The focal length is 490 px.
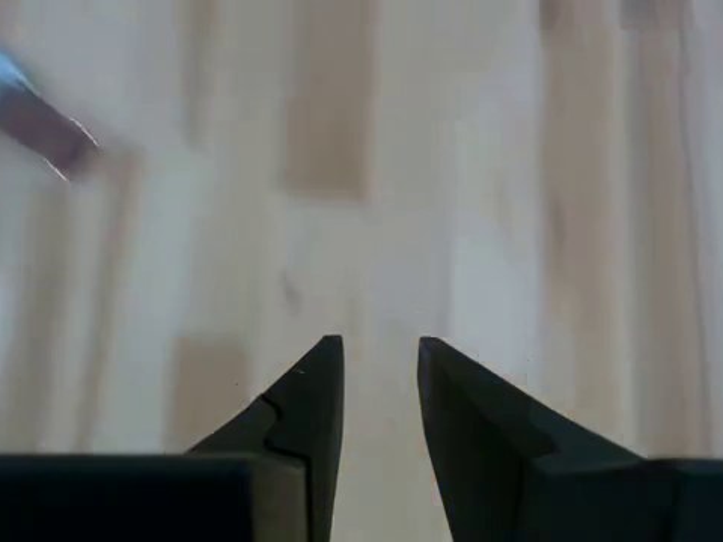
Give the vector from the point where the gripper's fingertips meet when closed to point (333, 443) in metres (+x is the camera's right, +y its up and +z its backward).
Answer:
(-0.009, -0.010, 0.028)

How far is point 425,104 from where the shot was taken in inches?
9.91

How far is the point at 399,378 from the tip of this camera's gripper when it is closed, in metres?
0.13

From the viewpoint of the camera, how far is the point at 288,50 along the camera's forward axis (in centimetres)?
25.5

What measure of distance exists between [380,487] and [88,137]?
227 millimetres

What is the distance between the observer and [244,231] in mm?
241

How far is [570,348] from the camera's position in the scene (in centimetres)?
23.6

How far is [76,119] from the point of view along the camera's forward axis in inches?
9.73

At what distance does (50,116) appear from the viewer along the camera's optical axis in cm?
23.4

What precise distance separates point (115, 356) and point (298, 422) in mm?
199

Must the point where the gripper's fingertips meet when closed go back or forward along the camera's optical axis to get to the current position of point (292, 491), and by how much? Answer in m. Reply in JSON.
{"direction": "back", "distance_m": 0.059}

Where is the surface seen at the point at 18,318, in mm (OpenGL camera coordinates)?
(-170, -24, -232)

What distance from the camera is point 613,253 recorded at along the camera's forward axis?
0.24 metres

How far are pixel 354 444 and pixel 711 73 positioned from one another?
25.8 centimetres

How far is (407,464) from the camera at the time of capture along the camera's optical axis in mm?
227

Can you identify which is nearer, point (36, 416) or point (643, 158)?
point (36, 416)

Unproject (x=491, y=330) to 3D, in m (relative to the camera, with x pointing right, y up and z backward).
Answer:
(0.062, -0.028, -0.236)

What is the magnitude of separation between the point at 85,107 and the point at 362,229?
0.16 metres

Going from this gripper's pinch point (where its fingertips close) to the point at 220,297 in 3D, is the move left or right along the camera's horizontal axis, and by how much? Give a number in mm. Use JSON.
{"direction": "left", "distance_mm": 74}

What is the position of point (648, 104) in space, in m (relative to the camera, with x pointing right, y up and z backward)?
(0.145, 0.084, -0.254)

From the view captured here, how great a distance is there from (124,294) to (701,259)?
0.28 metres

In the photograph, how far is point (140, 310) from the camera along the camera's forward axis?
0.23 metres

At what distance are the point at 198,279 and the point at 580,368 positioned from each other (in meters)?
0.19
